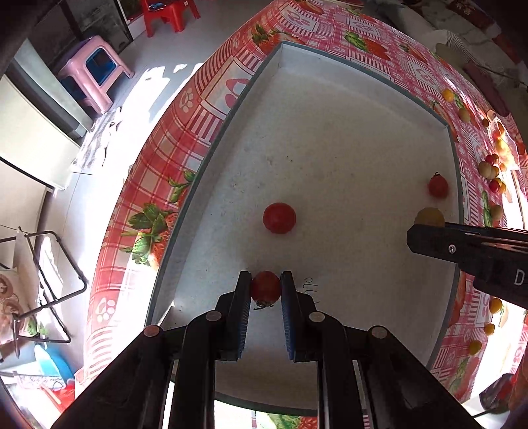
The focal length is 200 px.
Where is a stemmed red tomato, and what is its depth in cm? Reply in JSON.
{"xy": [438, 186], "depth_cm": 14.0}
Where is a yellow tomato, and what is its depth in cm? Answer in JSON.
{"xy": [429, 216], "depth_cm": 10.7}
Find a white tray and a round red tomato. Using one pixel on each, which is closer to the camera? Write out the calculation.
White tray: pixel (330, 108), depth ~ 16.1 cm
Round red tomato: pixel (279, 217), depth ~ 12.0 cm
Depths: 12.0 < 16.1
Answer: round red tomato
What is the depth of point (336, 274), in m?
0.131
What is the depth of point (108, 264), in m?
0.089
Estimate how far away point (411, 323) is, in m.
0.127
